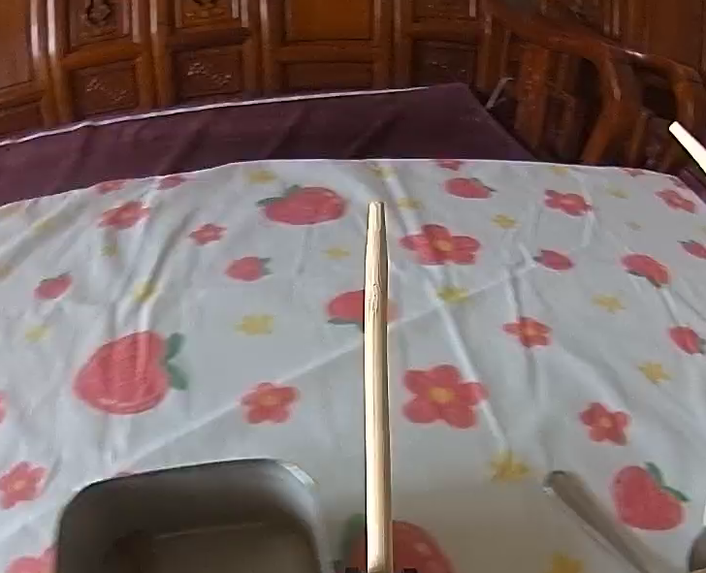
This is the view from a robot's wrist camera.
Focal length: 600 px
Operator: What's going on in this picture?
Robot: A pale wooden stick points away from the camera over a table covered with a colourful printed cloth, with a grey container nearby and carved wooden furniture in the background.
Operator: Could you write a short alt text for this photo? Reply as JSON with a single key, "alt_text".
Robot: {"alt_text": "A thin wooden stick above a white cloth printed with red fruit, flowers and yellow stars, with carved wooden furniture behind"}
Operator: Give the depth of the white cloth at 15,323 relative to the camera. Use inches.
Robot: 17.0 in.
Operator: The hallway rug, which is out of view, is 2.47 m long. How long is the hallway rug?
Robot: 2.47 m
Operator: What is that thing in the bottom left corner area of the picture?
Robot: It is a grey, open container with rounded corners.
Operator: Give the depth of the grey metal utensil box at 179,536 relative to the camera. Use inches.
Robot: 11.1 in.
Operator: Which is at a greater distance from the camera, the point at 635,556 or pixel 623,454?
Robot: Pixel 623,454.
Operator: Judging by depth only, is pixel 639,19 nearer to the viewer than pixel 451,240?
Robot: Nope.
